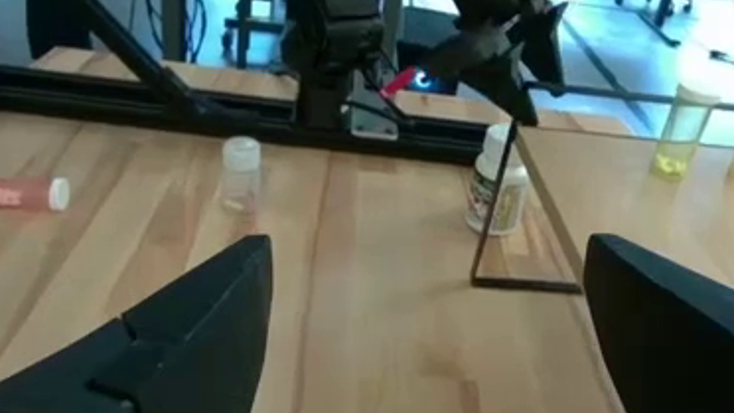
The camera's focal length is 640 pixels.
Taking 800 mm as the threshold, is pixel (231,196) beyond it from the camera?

No.

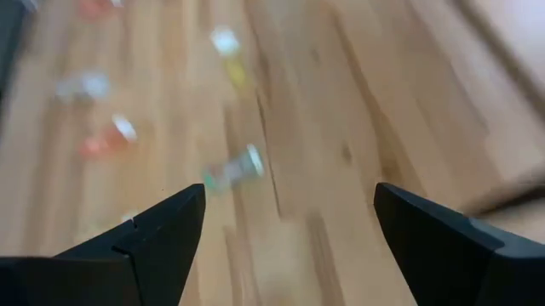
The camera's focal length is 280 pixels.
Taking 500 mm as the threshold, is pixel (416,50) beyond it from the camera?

No.

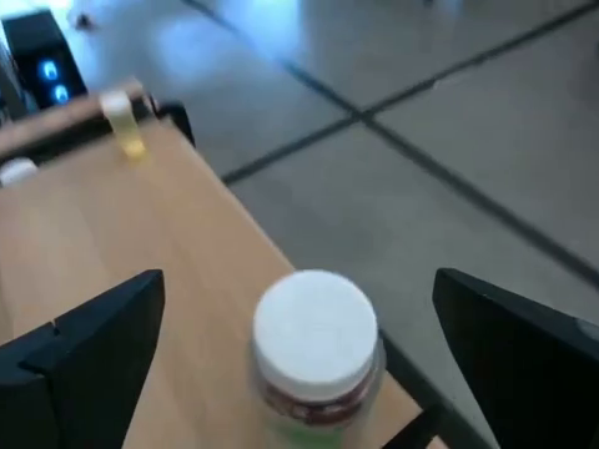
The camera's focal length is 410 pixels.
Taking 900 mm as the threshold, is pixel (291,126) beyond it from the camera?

Yes.

